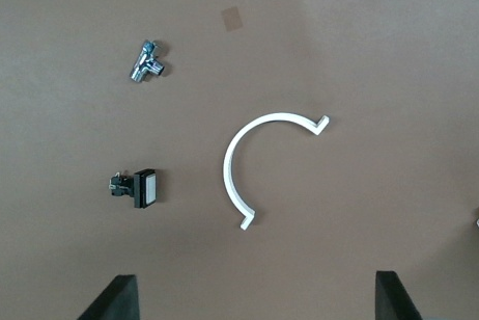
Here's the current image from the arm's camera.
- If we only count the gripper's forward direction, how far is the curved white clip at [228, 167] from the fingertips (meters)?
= 0.403
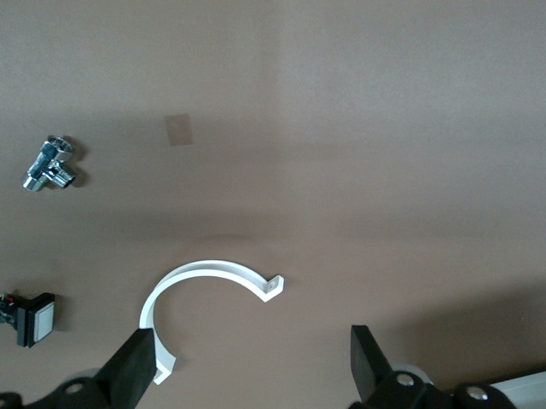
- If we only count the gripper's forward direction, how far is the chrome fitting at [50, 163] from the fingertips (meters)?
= 0.161
